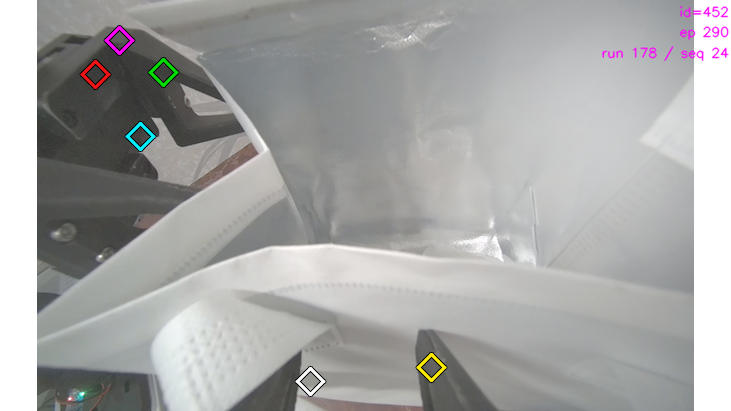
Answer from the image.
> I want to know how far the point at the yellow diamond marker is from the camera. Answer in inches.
3.0 inches
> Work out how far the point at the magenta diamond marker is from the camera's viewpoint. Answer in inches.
4.9 inches
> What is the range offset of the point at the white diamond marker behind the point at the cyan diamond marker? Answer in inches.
2.5 inches
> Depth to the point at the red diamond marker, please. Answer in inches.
4.6 inches
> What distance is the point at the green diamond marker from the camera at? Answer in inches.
5.3 inches
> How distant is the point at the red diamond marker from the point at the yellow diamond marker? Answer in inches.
7.7 inches
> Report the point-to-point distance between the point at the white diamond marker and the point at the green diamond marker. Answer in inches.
9.7 inches
